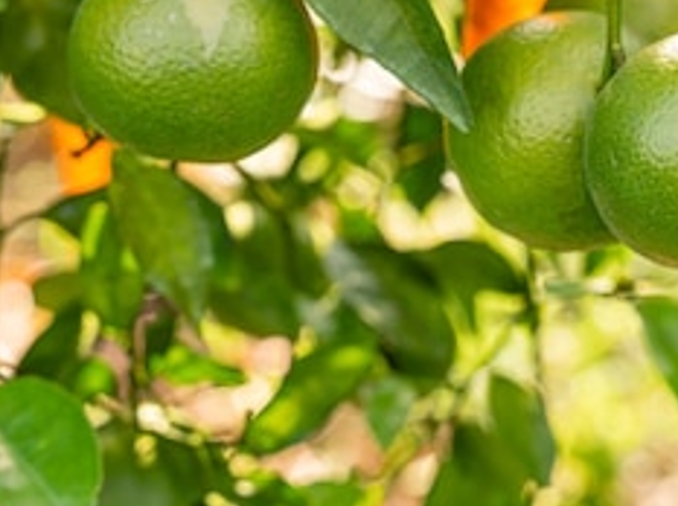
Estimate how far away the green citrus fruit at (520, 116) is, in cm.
58.2
